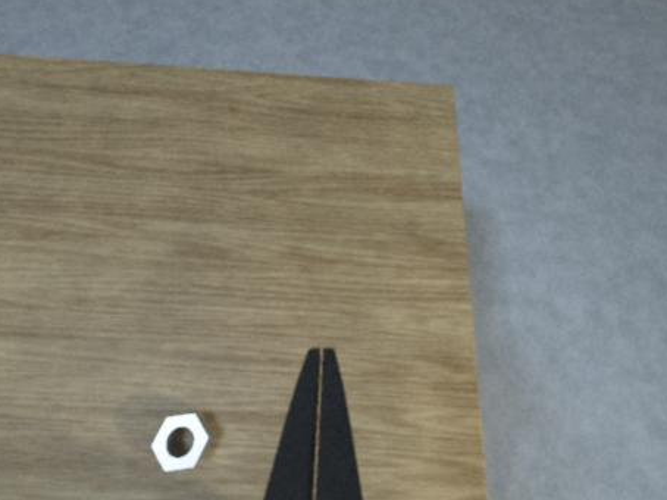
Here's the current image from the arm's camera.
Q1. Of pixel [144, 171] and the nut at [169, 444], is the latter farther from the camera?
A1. no

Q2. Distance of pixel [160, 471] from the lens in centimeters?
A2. about 31.0cm

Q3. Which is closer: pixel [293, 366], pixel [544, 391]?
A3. pixel [293, 366]

